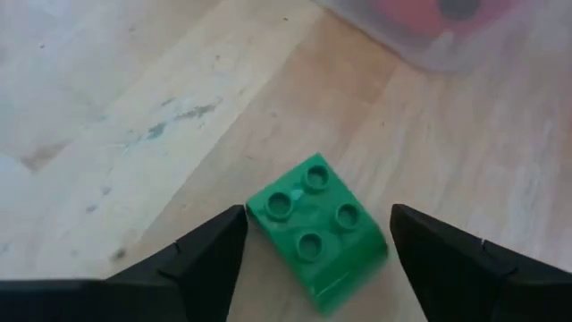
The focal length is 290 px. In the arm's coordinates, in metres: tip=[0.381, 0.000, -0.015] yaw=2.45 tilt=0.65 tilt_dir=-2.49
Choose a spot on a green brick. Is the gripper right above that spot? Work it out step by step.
Green brick: at (317, 229)
Spot straight below the gripper: (315, 214)
Error right in the image ≈ -0.004 m
Error up in the image ≈ -0.006 m
Image right, in the arm's axes = (cos(yaw), sin(yaw)) = (cos(2.45), sin(2.45)) = (-0.770, 0.638)
Image up, in the arm's axes = (-sin(yaw), cos(yaw)) = (-0.638, -0.770)
Move = error right × image right + error up × image up = -0.004 × (-0.770, 0.638) + (-0.006) × (-0.638, -0.770) = (0.007, 0.002) m
Goal = tip + move = (0.381, 0.000) + (0.007, 0.002) = (0.388, 0.002) m
Length of the move = √(0.007² + 0.002²) = 0.007 m
Lined up (within 0.02 m)? 0.007 < 0.02, so yes
